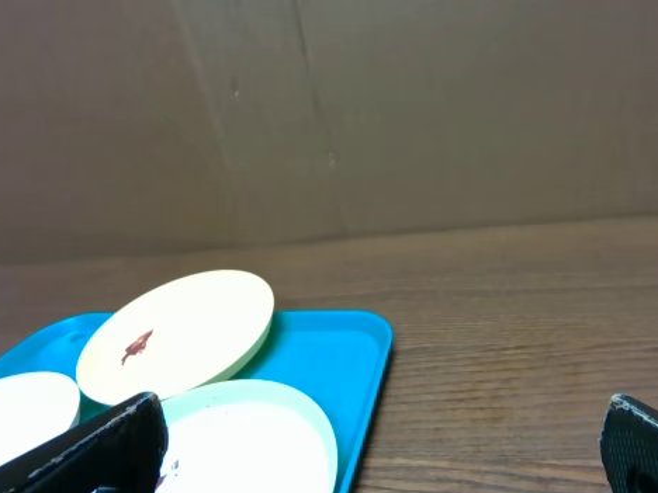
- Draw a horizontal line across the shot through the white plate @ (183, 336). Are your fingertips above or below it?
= Below.
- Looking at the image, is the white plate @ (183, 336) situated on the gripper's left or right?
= left
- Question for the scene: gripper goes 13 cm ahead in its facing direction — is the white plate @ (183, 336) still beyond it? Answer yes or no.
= Yes.
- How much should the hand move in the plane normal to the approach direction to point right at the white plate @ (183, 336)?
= Left by 20.6 cm, then down by 20.4 cm.
